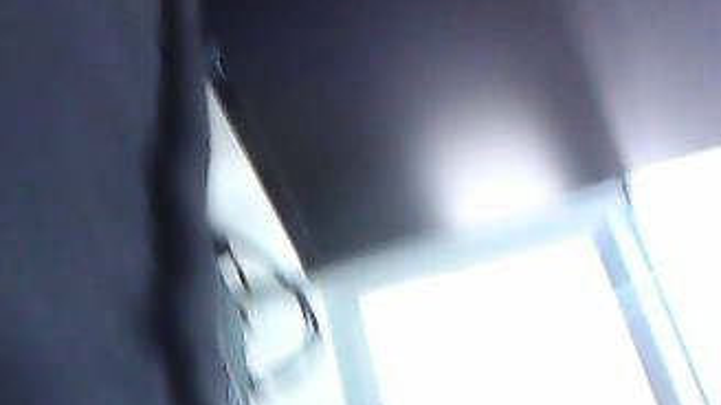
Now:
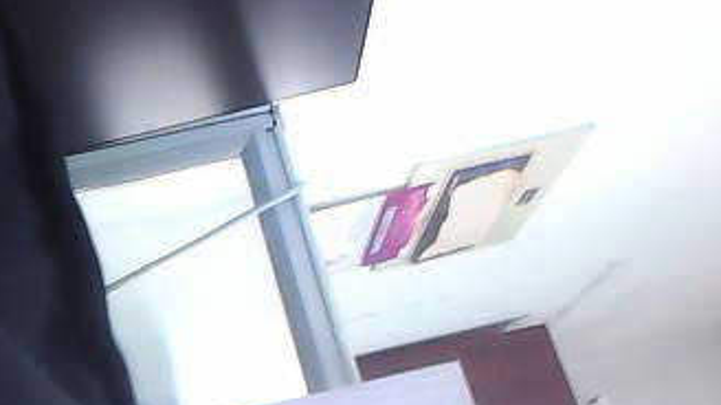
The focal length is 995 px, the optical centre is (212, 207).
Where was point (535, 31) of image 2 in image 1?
out of view
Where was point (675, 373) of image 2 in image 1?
out of view
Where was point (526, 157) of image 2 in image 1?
out of view
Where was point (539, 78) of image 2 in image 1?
out of view
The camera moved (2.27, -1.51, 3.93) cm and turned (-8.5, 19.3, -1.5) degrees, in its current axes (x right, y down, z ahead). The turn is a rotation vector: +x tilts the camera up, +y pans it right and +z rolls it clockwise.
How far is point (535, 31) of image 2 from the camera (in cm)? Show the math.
Same point in image 1: out of view, so can't triangulate
Depth by eye ~ 104.1 cm
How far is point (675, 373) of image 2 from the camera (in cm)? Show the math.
Same point in image 1: out of view, so can't triangulate
Depth by eye ~ 291.4 cm
